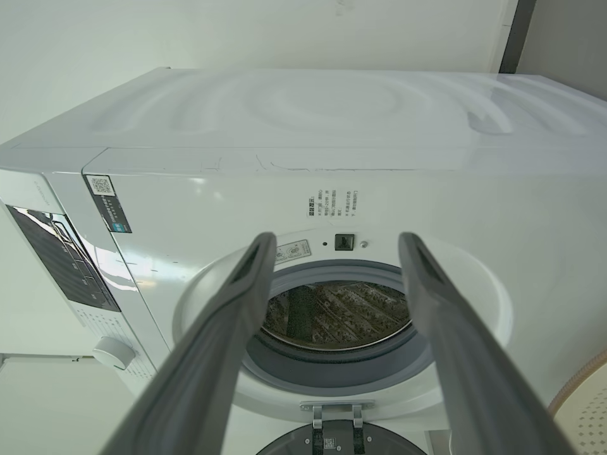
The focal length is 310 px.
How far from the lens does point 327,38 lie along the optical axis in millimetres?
746

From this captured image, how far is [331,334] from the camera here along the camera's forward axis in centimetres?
77.6

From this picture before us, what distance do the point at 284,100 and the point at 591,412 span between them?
0.69 metres

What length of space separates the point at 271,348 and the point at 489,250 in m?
0.42

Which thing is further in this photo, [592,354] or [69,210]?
[592,354]

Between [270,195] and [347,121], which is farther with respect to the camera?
[347,121]

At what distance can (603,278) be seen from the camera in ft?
1.18

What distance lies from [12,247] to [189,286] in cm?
111.0

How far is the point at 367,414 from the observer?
0.60 metres

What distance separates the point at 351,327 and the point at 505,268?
516 millimetres

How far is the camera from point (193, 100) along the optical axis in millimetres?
471

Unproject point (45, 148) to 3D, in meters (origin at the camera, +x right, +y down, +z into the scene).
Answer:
(-0.266, -0.081, 0.336)

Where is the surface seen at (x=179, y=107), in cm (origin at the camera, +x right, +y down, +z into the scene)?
(-17.3, -16.9, 44.8)

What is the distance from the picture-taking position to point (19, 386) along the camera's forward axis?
1.46m

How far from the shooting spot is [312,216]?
313 millimetres

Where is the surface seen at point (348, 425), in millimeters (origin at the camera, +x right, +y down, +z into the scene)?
(84, 375, 581)

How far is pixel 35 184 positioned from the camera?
314 mm

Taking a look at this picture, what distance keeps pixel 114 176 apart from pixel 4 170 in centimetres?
11.4

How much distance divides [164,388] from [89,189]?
0.31 metres

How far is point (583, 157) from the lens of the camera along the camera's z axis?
296 mm

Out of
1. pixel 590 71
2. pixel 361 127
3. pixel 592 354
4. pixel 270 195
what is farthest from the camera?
pixel 590 71

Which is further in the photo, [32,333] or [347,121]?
[32,333]

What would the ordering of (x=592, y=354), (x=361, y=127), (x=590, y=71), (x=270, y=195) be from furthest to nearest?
(x=590, y=71), (x=592, y=354), (x=361, y=127), (x=270, y=195)
